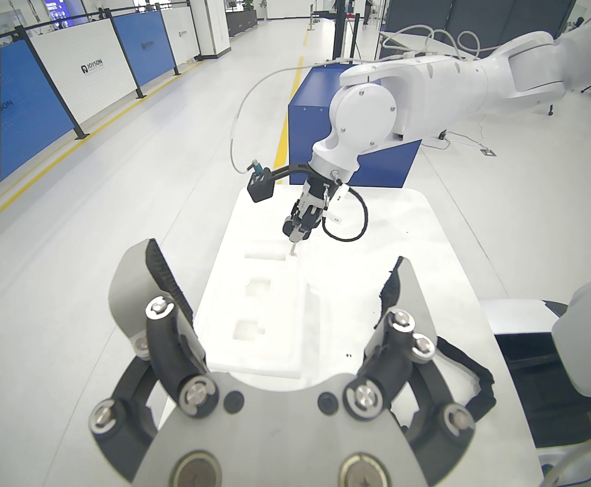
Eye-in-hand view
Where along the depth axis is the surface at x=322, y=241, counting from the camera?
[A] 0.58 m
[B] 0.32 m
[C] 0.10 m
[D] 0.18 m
[A] 0.58 m

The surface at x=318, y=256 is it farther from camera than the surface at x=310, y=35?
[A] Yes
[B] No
[B] No

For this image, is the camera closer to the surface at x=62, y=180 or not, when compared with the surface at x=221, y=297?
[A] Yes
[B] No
[B] No

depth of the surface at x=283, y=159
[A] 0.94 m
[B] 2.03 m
[B] 2.03 m

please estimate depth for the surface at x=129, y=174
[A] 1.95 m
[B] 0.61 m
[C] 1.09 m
[A] 1.95 m

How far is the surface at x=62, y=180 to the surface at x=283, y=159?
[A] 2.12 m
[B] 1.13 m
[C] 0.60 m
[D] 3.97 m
[A] 2.12 m

